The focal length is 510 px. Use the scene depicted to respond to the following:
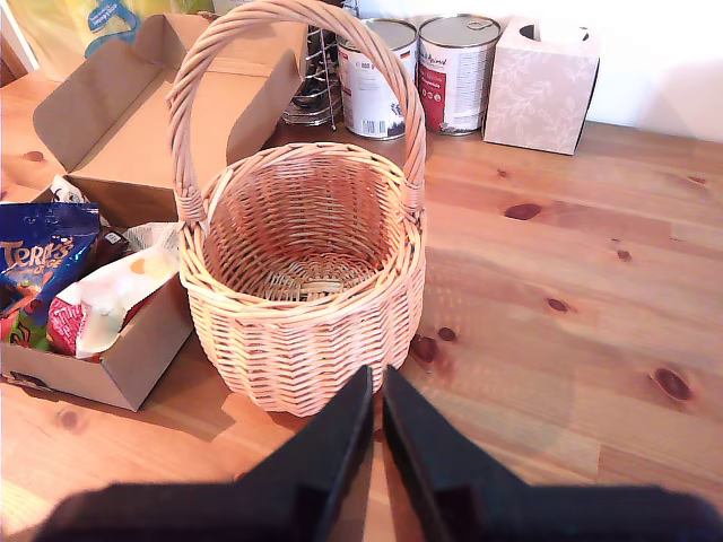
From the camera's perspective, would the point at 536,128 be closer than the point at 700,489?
No

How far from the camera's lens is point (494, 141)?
0.644m

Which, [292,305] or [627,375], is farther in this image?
[627,375]

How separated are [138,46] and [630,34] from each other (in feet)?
1.890

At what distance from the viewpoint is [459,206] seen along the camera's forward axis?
564 mm

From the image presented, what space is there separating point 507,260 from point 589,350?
4.67 inches

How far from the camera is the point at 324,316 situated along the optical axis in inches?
12.24

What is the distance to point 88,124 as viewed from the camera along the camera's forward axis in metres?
0.555

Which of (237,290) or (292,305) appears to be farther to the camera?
(237,290)

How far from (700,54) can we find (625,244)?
0.255 m

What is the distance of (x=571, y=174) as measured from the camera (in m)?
0.592

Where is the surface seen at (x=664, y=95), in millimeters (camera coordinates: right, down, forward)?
(354, -214, 615)

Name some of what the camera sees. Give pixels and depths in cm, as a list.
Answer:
- cardboard box [125,361]: 37.6 cm
- tissue box [542,85]: 57.3 cm
- woven basket [306,317]: 31.0 cm
- pale pouch [114,296]: 37.6 cm

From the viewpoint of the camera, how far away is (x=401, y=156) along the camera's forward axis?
63.8 cm

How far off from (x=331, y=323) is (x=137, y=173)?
321 mm

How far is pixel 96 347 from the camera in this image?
36.2 centimetres

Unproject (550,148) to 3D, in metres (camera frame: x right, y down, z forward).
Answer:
(0.219, -0.152, 0.620)

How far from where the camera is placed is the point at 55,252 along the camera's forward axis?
1.425 feet
